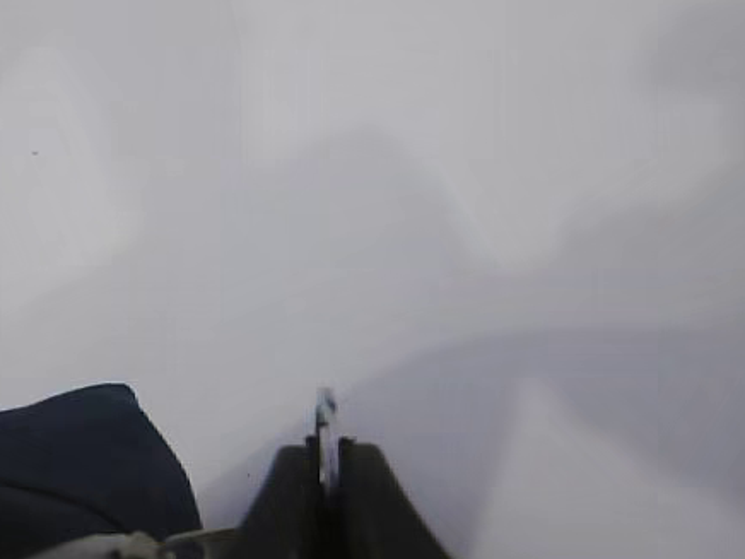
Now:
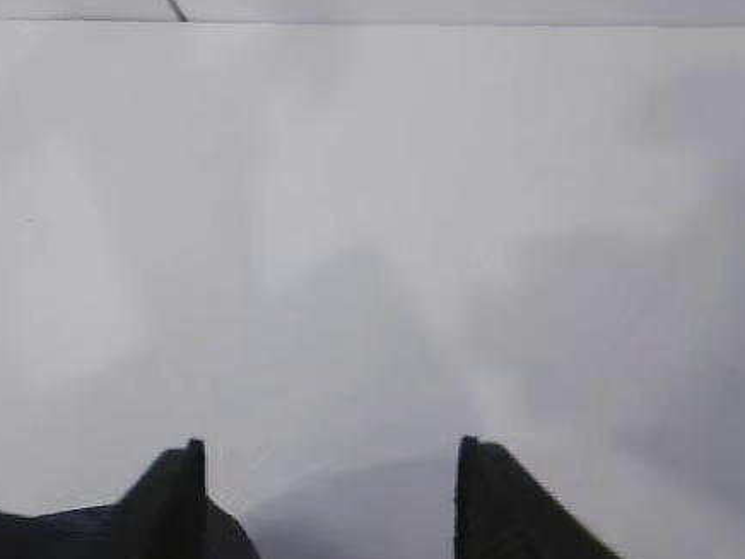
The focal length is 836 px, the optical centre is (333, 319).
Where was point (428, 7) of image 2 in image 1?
out of view
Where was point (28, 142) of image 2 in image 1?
[29, 74]
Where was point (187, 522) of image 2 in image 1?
on the gripper
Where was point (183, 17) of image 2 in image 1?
out of view
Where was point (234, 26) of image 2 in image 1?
out of view
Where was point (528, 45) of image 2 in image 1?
out of view
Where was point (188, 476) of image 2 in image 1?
on the gripper
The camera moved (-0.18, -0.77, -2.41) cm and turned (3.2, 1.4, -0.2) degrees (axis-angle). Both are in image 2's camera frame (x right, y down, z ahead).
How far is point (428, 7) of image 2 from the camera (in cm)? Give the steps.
Match in image 1: out of view, so can't triangulate
Depth by eye ~ 43.5 cm
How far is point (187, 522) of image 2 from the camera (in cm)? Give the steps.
Match in image 1: it moves with the camera, so can't triangulate
Depth by eye ~ 10.3 cm
